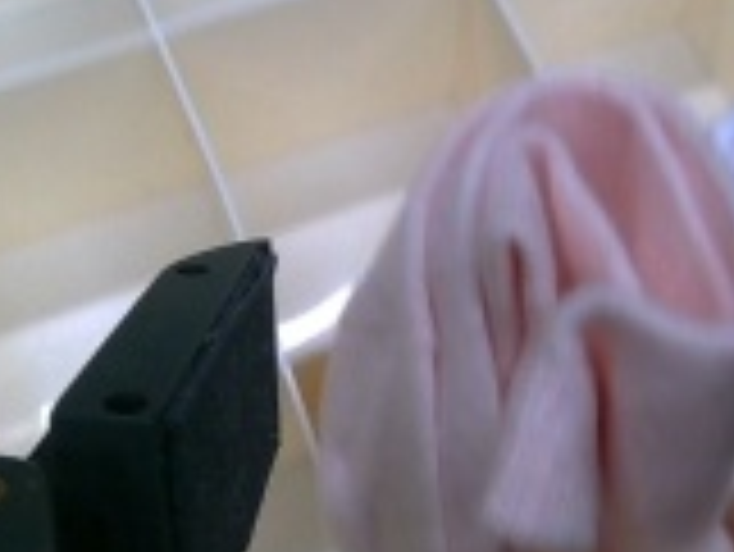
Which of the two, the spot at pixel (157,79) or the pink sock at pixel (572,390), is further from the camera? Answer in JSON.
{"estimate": "spot at pixel (157,79)"}

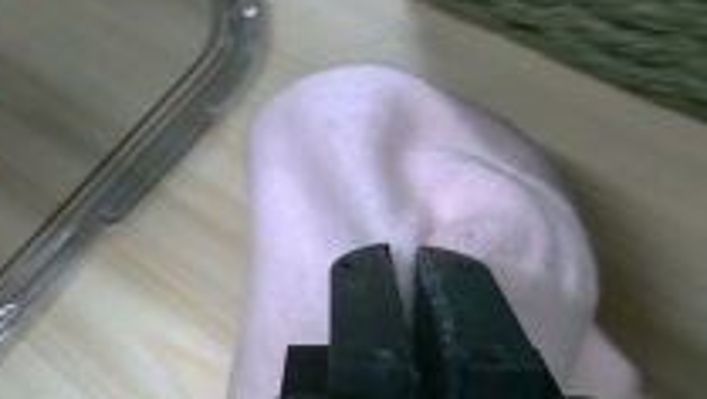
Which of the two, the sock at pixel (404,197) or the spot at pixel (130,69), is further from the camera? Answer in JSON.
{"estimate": "spot at pixel (130,69)"}

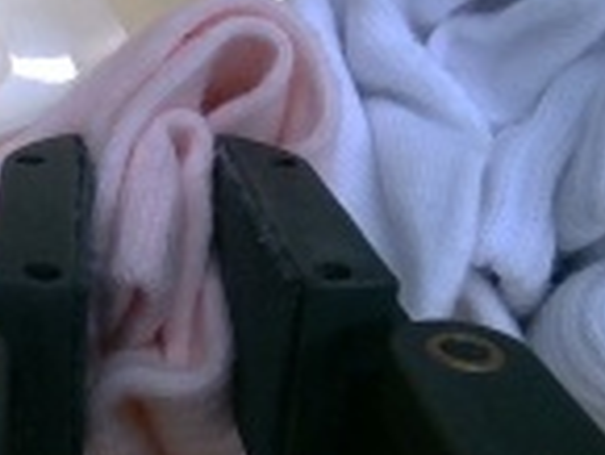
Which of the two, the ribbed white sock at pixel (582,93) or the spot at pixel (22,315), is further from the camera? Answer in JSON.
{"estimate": "ribbed white sock at pixel (582,93)"}

